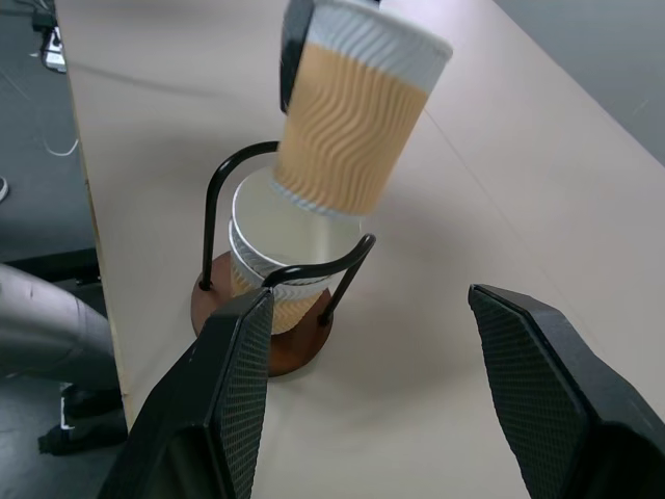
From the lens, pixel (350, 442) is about 283 mm away.
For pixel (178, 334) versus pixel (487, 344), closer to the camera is pixel (487, 344).
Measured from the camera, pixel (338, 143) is 172 mm away.
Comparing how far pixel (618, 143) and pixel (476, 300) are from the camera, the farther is pixel (618, 143).
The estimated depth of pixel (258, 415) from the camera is 83 mm.
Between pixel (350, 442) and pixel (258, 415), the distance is 226 mm.
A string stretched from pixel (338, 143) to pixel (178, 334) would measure 192 mm.
